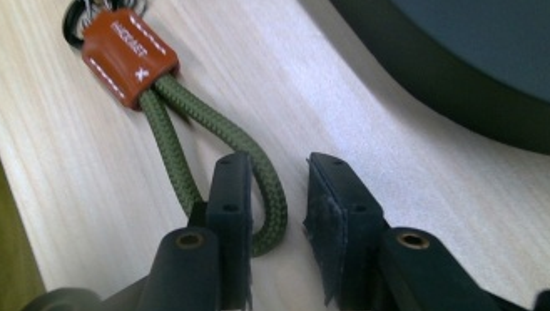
1. Which object lies further away from the lens, the point at (84,96) or the point at (500,265)?
the point at (84,96)
2. Work out how far the point at (194,112) is from the camera's viewpoint. (in centimetres)
11.9 centimeters
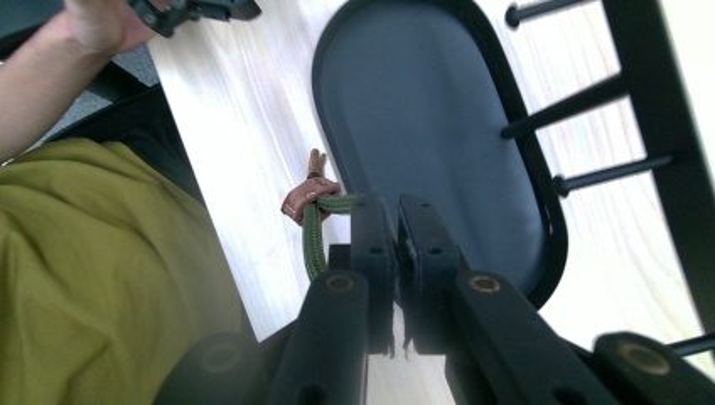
3. Work out how far the point at (547,83) is from the camera's viewpoint. (in centimetres)
30.8 centimeters
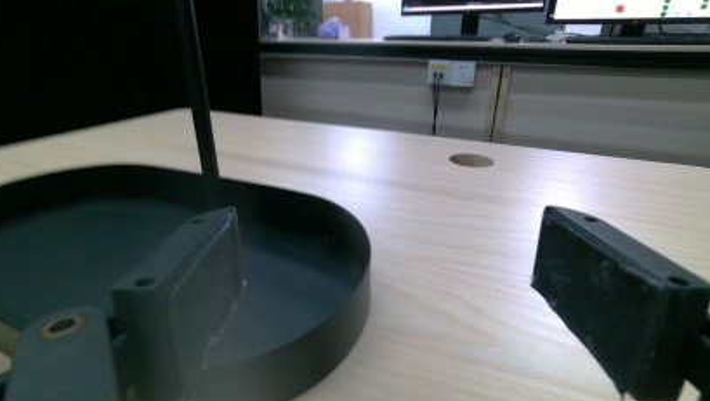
4. Work out how far the point at (644,63) is from the camera's viewpoint. (in centimetres)
90.4 centimeters
